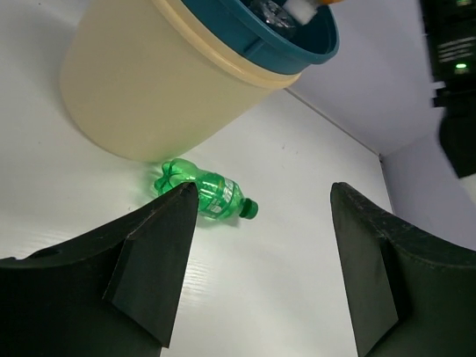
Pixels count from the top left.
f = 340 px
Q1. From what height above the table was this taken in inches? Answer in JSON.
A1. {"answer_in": 15.6}

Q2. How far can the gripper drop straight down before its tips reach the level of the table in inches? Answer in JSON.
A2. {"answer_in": 11.9}

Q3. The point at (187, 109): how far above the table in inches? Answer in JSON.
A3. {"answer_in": 6.0}

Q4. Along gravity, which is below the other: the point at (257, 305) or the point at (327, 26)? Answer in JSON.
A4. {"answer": "point at (257, 305)"}

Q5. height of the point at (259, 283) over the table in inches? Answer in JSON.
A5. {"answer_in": 0.0}

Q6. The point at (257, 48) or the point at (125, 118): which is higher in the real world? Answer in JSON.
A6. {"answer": "point at (257, 48)"}

